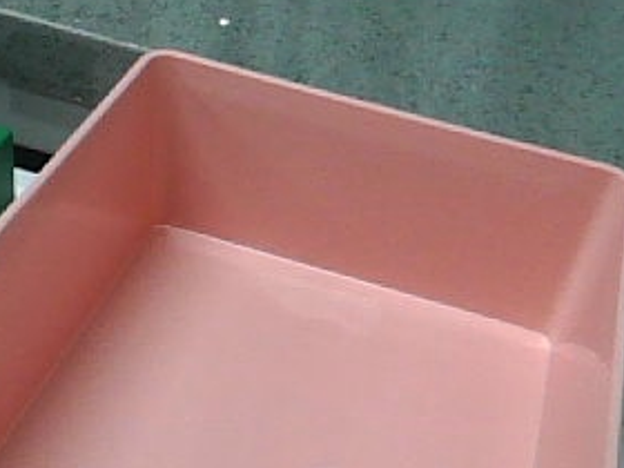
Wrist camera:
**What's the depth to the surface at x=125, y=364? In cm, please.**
49.5 centimeters.

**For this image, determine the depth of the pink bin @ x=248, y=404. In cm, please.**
48.8 centimeters.

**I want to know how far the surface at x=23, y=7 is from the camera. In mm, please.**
559 millimeters.

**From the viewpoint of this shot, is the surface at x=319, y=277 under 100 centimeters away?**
Yes.

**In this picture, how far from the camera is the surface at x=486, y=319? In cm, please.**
56.0 centimeters.

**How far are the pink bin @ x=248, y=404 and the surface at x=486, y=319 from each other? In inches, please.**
5.6 inches.

